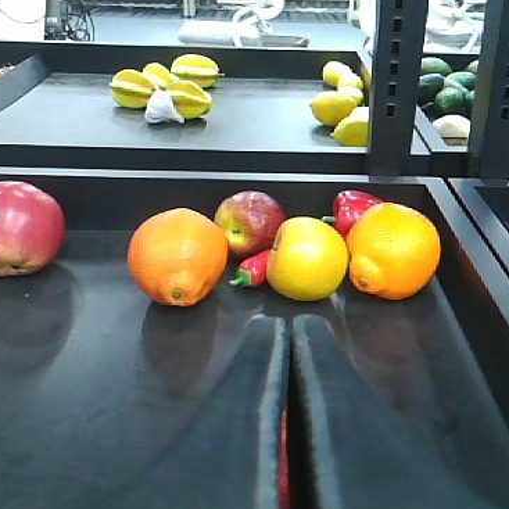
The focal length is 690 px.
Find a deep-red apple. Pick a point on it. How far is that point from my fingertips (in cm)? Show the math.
Where the fingertips would meet: at (288, 370), depth ≈ 12.0 cm
Deep-red apple: at (14, 235), depth ≈ 67.7 cm
Ahead = object depth - fingertip depth = 67.7 - 12.0 = 55.7 cm
Right of the fingertips ≈ -26.8 cm
Down from the fingertips ≈ 0.5 cm
Distance = sqrt(ahead^2 + right^2 + down^2) = sqrt(55.7^2 + (-26.8)^2 + 0.5^2) = 61.8 cm
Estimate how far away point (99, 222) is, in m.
0.824
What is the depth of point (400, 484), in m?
0.070
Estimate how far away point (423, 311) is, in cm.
67.5
